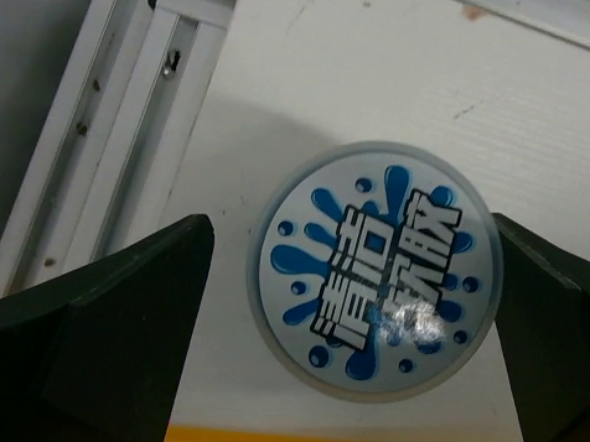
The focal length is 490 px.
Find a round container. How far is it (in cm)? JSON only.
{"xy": [374, 273], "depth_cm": 12.0}
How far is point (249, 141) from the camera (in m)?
0.185
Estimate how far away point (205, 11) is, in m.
0.200
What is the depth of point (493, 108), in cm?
19.9
